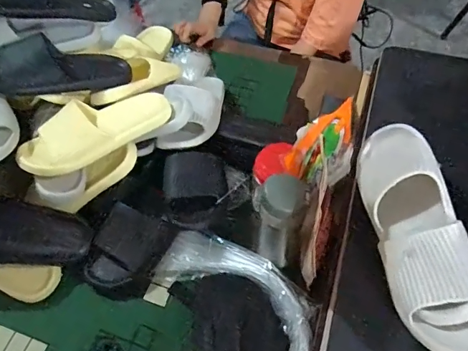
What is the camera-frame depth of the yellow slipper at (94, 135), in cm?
72.7
